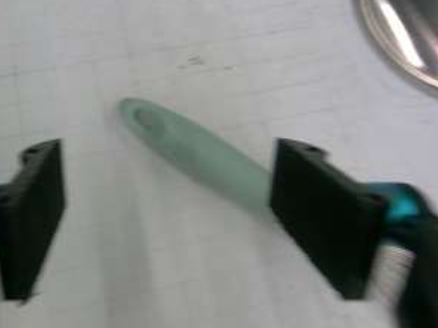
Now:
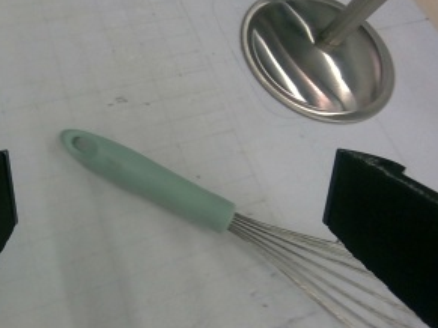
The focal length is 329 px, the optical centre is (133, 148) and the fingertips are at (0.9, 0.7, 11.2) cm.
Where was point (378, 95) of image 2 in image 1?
out of view
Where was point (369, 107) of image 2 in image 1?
out of view
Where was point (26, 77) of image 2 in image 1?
[81, 27]
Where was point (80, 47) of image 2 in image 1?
out of view
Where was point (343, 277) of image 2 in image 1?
out of view
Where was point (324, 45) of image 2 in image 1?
out of view
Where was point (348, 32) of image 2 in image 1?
out of view
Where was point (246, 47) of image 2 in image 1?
out of view
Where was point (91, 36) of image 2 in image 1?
out of view
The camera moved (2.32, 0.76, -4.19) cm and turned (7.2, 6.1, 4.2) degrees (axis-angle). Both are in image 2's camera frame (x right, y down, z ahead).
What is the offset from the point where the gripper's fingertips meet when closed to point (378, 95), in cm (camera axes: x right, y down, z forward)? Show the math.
In image 1: out of view, so can't triangulate
Depth ≈ 28.1 cm
Right of the camera ≈ 21.2 cm
Down from the camera ≈ -4.6 cm
From the fingertips = (right, down, depth) - fingertips = (21.2, -4.6, 28.1) - (0.9, 0.7, 11.2) = (20.3, -5.3, 16.9) cm
Between the fingers? no
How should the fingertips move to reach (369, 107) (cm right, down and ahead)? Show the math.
In image 1: out of view, so can't triangulate
Depth ≈ 27.5 cm
Right of the camera ≈ 20.0 cm
Down from the camera ≈ -3.5 cm
From the fingertips = (right, down, depth) - fingertips = (20.0, -3.5, 27.5) - (0.9, 0.7, 11.2) = (19.1, -4.2, 16.3) cm
Between the fingers? no
